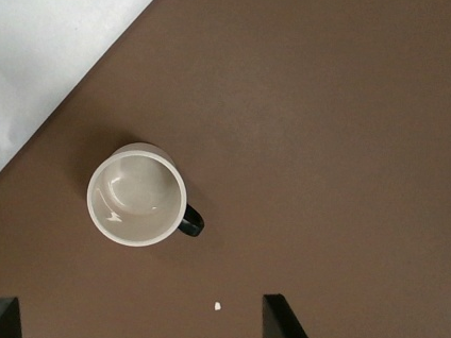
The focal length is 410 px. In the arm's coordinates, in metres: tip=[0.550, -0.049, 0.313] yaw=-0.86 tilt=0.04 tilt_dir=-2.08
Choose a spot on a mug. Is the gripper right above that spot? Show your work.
Mug: at (136, 196)
Spot straight below the gripper: (154, 162)
Offset right in the picture: about -0.021 m
Offset up in the picture: about -0.040 m
Picture right, in the arm's axes = (cos(yaw), sin(yaw)) = (cos(-0.86), sin(-0.86)) = (0.652, -0.758)
Picture up, in the arm's axes = (-sin(yaw), cos(yaw)) = (0.758, 0.652)
Move = offset right * picture right + offset up * picture up = -0.021 * (0.652, -0.758) + (-0.040) * (0.758, 0.652) = (-0.044, -0.010) m
New position = tip + move = (0.550, -0.049) + (-0.044, -0.010) = (0.506, -0.059) m
Length of the move = sqrt((-0.044)^2 + (-0.010)^2) = 0.045 m
Lined up (within 0.02 m)? 0.045 >= 0.02, so no
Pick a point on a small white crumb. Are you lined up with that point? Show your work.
Small white crumb: at (218, 306)
Spot straight below the gripper: (154, 162)
Offset right in the picture: about 0.077 m
Offset up in the picture: about -0.182 m
Picture right, in the arm's axes = (cos(yaw), sin(yaw)) = (cos(-0.86), sin(-0.86)) = (0.652, -0.758)
Picture up, in the arm's axes = (-sin(yaw), cos(yaw)) = (0.758, 0.652)
Move = offset right * picture right + offset up * picture up = 0.077 * (0.652, -0.758) + (-0.182) * (0.758, 0.652) = (-0.088, -0.177) m
New position = tip + move = (0.550, -0.049) + (-0.088, -0.177) = (0.462, -0.226) m
Length of the move = sqrt((-0.088)^2 + (-0.177)^2) = 0.198 m
Lined up (within 0.02 m)? 0.198 >= 0.02, so no
